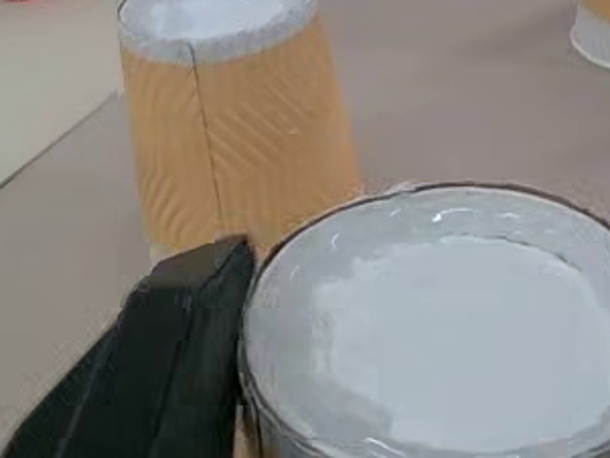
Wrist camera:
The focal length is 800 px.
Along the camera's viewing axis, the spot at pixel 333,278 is 100 millimeters out.
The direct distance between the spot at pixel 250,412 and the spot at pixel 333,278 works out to 20 millimeters.
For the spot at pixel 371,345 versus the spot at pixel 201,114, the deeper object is the spot at pixel 201,114.
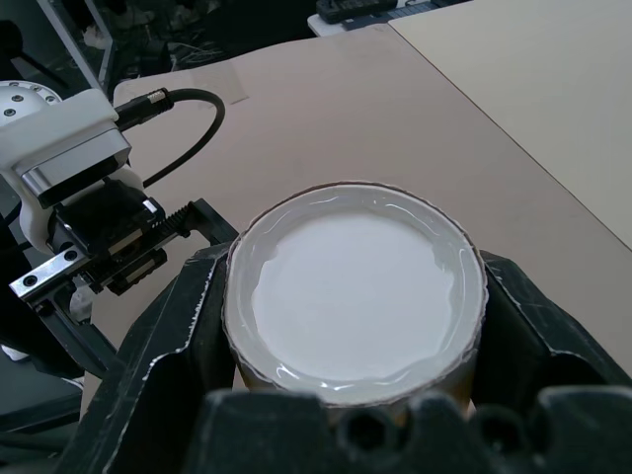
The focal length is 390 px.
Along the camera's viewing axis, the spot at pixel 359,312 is 73 millimeters out.
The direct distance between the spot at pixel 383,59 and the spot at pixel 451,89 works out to 105 millimeters.
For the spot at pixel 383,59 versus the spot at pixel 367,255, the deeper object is the spot at pixel 383,59.
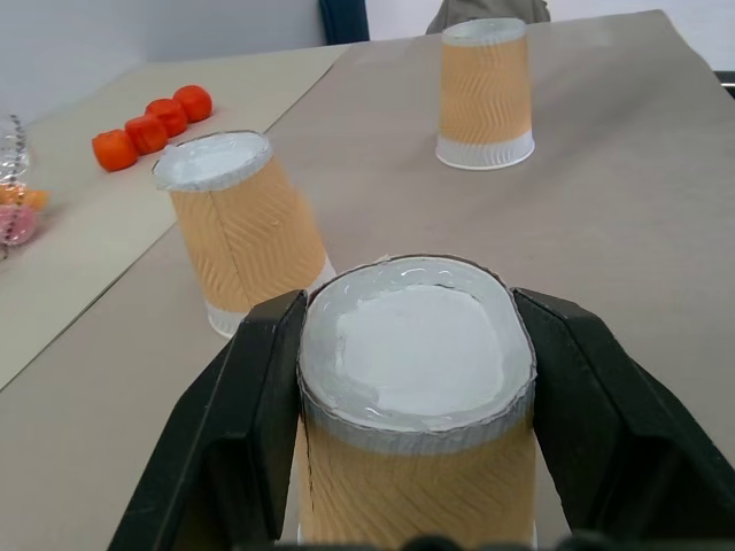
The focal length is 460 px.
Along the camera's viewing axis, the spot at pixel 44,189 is 433 millimeters out.
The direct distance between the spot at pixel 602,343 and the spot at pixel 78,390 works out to 239 millimeters.
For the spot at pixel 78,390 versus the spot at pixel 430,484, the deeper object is the spot at pixel 78,390.
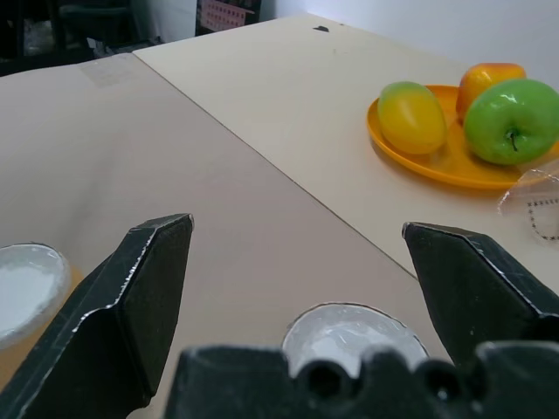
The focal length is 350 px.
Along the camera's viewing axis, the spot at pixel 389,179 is 332 millimeters out.
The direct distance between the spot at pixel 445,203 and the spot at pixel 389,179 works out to 55 millimeters.
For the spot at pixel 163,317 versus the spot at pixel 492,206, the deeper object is the spot at pixel 492,206.
